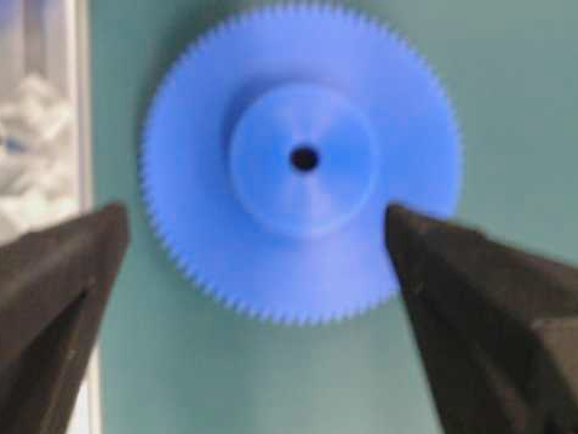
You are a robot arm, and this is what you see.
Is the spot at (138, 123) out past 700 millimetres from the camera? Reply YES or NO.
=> NO
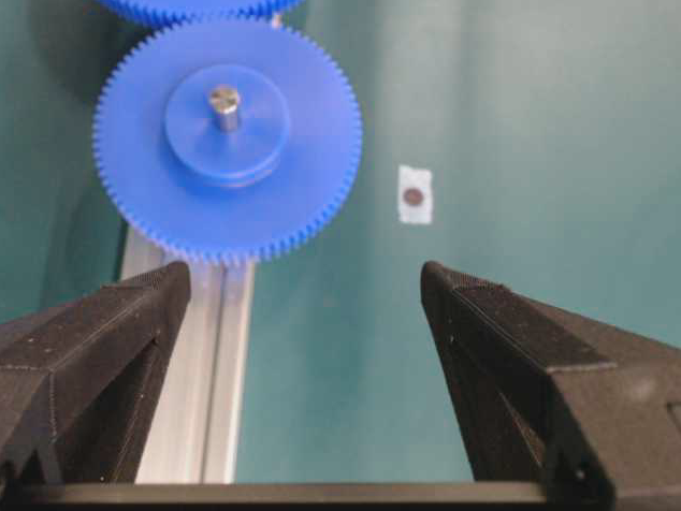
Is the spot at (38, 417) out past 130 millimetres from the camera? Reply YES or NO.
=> NO
